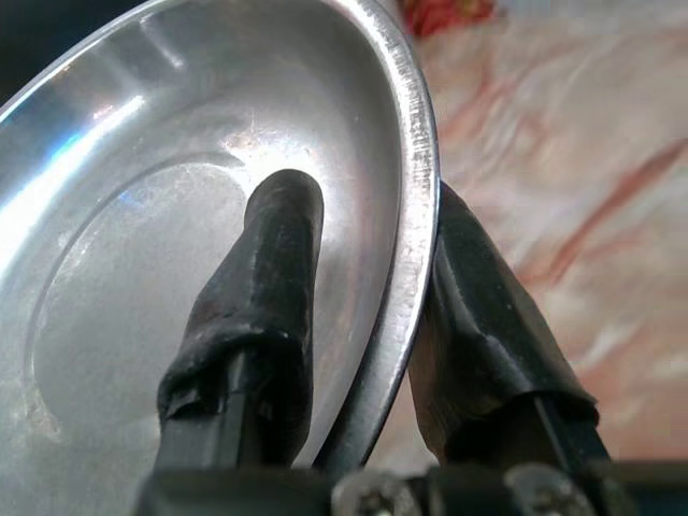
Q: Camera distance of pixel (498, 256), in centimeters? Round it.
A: Roughly 7cm.
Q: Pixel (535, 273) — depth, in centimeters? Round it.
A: Roughly 26cm.
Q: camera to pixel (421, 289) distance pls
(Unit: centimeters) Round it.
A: Roughly 6cm.
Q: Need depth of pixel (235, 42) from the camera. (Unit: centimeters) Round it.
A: Roughly 15cm.
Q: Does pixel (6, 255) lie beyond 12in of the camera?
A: Nope.
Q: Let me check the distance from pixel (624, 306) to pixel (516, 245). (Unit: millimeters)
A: Roughly 75mm.
